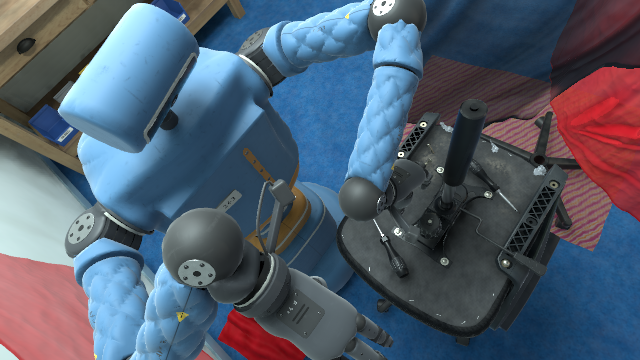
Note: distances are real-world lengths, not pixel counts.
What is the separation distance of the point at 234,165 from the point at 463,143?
460 mm

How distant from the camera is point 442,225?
802 mm

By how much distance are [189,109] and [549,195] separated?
80.3 centimetres

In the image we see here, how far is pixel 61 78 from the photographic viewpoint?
2462 millimetres

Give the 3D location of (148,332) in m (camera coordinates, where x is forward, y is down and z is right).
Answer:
(0.330, 0.148, -0.166)

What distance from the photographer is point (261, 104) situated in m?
0.767

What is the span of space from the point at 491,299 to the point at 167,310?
68.7 centimetres

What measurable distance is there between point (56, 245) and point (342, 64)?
69.15 inches

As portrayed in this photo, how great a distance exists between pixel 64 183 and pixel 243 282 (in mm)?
2461

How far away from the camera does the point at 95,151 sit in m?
0.644

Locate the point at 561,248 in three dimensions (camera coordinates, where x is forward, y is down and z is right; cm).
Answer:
(143.9, 28.9, 102.0)

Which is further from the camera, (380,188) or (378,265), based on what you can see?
(378,265)

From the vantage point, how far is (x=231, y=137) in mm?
701

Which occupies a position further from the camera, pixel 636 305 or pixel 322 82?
pixel 322 82

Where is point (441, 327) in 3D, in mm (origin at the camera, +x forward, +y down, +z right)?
(750, 325, 268)

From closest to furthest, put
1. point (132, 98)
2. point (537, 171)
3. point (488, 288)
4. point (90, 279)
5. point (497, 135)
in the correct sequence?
1. point (132, 98)
2. point (90, 279)
3. point (488, 288)
4. point (537, 171)
5. point (497, 135)

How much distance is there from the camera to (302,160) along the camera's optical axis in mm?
1933

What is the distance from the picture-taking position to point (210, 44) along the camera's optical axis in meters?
2.555

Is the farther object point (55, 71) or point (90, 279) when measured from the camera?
point (55, 71)

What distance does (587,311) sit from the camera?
1328mm

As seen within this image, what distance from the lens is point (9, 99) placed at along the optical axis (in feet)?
7.517

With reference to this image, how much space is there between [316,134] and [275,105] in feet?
1.221

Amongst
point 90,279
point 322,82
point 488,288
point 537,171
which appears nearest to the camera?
point 90,279
